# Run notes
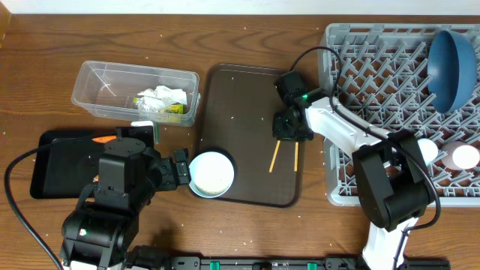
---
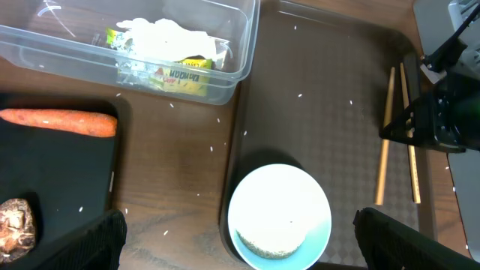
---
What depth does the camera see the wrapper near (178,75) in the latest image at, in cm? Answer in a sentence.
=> The depth is 27.5 centimeters.
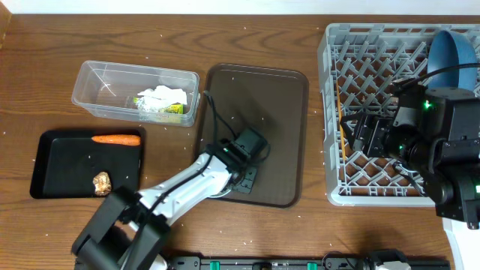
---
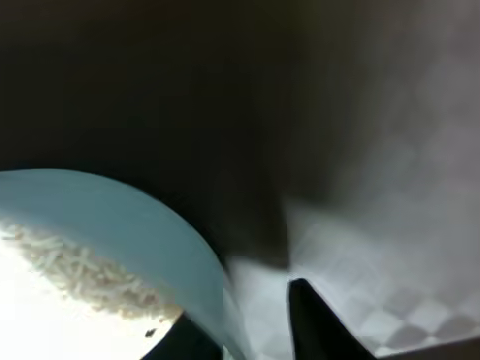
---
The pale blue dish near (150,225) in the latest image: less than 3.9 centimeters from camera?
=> No
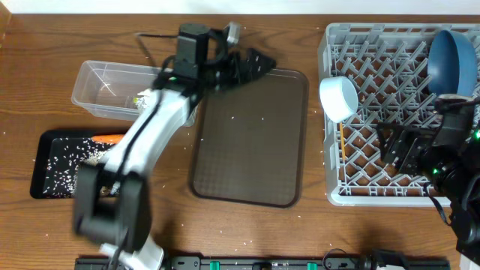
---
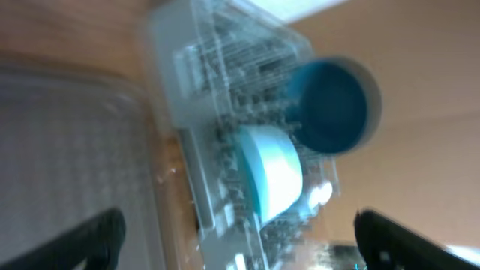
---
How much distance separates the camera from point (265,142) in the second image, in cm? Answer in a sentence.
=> It's about 34.3 centimeters away.
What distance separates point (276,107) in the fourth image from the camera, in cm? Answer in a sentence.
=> Point (276,107) in the fourth image sits about 8.7 centimeters away.
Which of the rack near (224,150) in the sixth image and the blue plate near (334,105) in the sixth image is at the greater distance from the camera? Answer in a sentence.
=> The blue plate, it's more distant.
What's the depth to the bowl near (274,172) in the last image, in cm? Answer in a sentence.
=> The depth is 30.5 centimeters.
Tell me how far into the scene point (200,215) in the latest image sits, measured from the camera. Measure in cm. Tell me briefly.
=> Around 36.1 centimeters.
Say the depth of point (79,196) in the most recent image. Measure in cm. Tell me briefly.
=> Looks like 23.4 centimeters.
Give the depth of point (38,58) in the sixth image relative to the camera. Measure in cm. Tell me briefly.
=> About 22.1 centimeters from the camera.
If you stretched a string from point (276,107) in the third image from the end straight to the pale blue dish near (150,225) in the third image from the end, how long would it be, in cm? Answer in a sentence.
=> They're about 4.7 centimeters apart.
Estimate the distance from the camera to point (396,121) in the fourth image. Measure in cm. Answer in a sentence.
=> Its depth is about 8.7 centimeters.
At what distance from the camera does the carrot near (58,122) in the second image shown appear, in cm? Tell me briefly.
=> Approximately 28.4 centimeters.
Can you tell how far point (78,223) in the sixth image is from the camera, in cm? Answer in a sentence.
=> It's 23.0 centimeters away.
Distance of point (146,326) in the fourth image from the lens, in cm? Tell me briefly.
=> 10.4 centimeters.
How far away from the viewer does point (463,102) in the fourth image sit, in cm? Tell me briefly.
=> Close to 8.5 centimeters.
